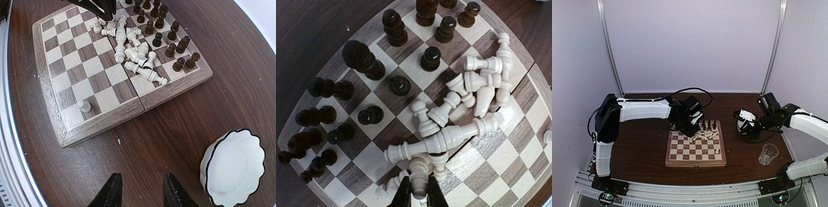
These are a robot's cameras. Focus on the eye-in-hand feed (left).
In the photo, the bowl located at (235, 166) is found to the right of the gripper.
Measured along the approach axis, the fingertips are short of the bowl located at (235, 166) by 3.5 in.
